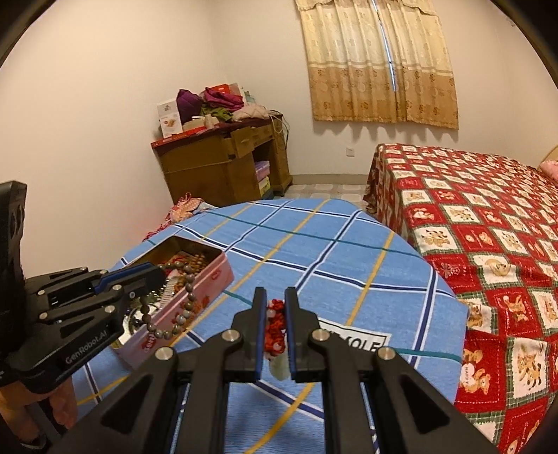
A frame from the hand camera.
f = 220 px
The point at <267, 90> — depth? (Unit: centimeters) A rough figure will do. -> About 189 centimeters.
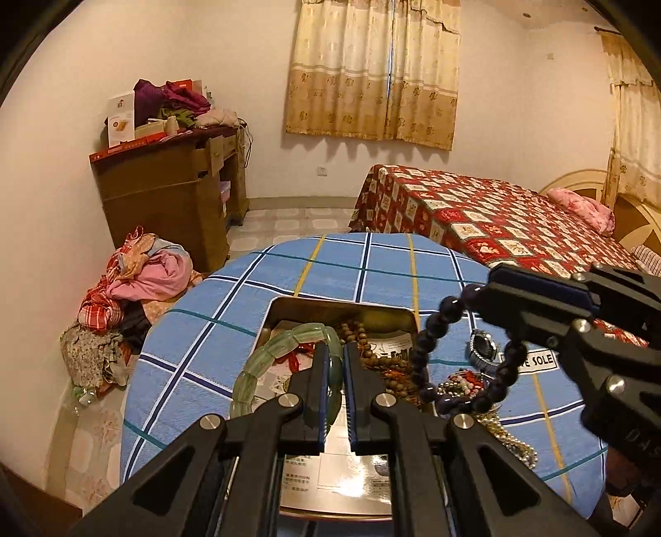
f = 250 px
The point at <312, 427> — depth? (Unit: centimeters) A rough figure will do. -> About 7 centimeters.
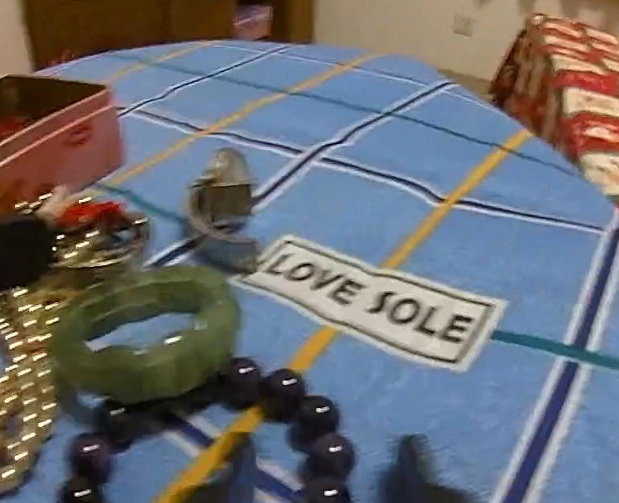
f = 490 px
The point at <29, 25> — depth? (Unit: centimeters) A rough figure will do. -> About 122 centimeters.
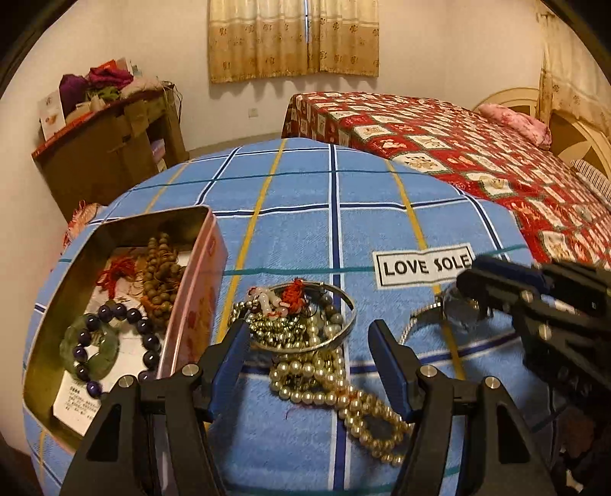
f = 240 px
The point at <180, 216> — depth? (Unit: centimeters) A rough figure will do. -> About 17 centimeters.
